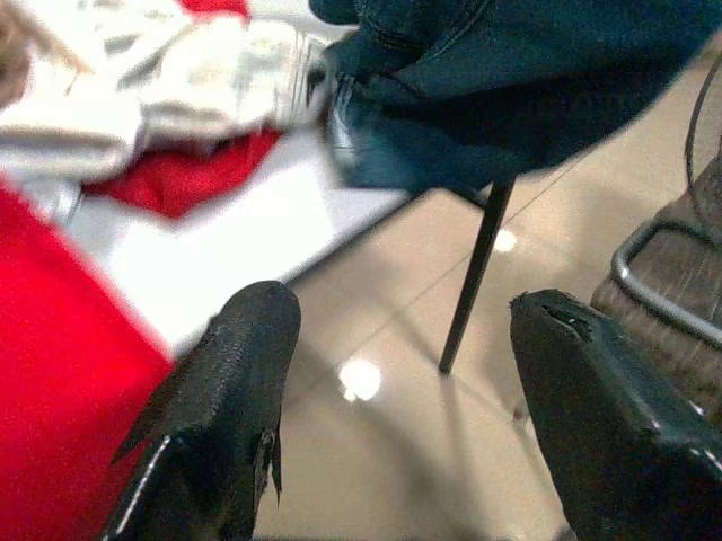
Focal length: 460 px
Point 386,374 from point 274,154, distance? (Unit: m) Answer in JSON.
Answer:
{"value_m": 0.689}
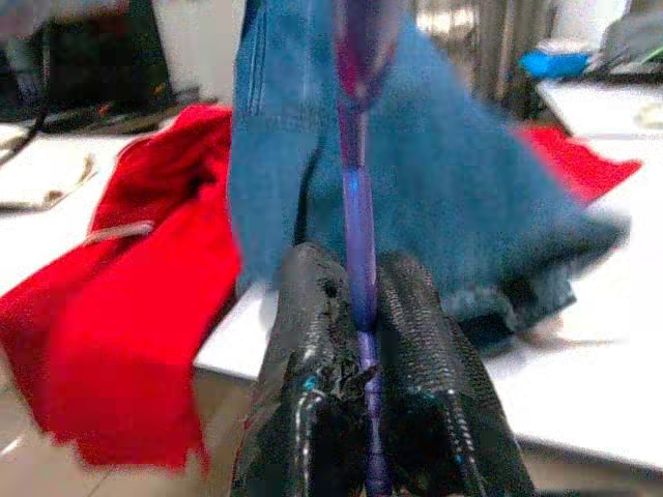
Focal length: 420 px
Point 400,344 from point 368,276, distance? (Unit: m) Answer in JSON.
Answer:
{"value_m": 0.015}
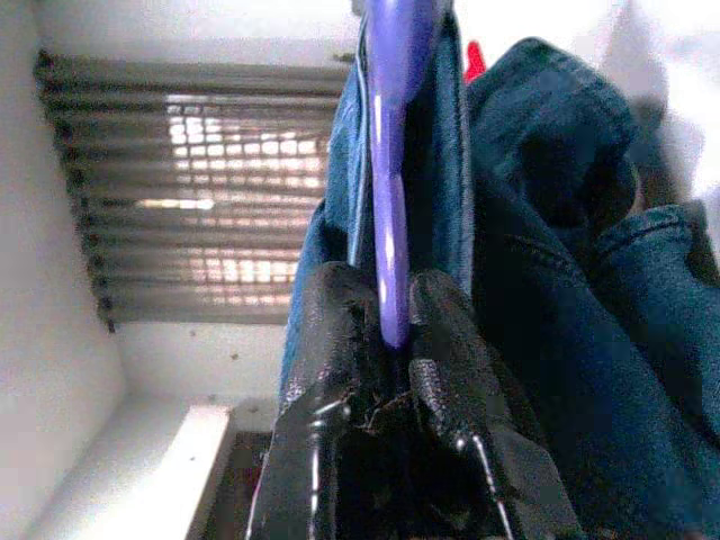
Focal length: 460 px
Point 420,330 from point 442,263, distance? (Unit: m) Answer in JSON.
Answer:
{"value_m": 0.033}
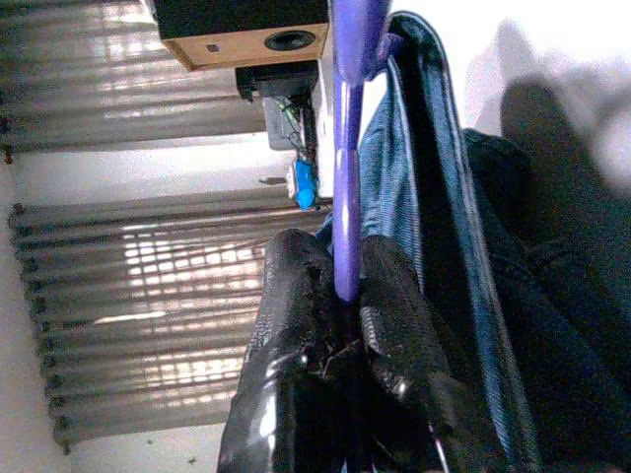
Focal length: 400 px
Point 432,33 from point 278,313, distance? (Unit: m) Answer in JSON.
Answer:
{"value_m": 0.113}
